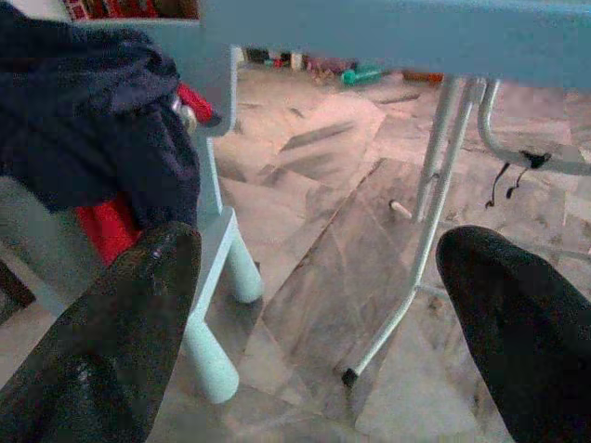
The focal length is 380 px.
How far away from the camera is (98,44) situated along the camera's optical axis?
45.6 cm

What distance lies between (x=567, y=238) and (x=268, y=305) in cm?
88.2

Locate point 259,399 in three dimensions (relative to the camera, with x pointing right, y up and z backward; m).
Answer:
(-0.075, -0.376, -0.793)

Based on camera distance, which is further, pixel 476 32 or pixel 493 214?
pixel 493 214

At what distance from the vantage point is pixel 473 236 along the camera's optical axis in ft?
0.291

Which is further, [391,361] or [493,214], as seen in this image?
[493,214]

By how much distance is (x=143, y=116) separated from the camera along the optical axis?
396 mm

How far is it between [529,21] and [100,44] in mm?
458

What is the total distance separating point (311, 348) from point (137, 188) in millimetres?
607

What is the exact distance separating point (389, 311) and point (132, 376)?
92.2cm

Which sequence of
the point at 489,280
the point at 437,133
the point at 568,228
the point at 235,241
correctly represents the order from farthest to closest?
the point at 568,228 > the point at 235,241 > the point at 437,133 > the point at 489,280

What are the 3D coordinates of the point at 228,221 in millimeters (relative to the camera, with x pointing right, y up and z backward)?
(-138, 0, -773)

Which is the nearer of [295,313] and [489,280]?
[489,280]

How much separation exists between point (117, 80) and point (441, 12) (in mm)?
344

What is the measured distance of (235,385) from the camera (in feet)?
2.608

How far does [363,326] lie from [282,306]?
0.676 ft

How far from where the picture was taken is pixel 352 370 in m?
0.796

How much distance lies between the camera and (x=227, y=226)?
2.501ft

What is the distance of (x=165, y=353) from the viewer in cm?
7.6

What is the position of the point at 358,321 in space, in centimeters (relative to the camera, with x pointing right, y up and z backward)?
(15.1, -24.3, -90.9)

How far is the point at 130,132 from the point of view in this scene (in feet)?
1.264

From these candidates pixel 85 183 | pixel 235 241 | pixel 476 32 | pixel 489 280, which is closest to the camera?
pixel 489 280

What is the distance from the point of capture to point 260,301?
3.157ft
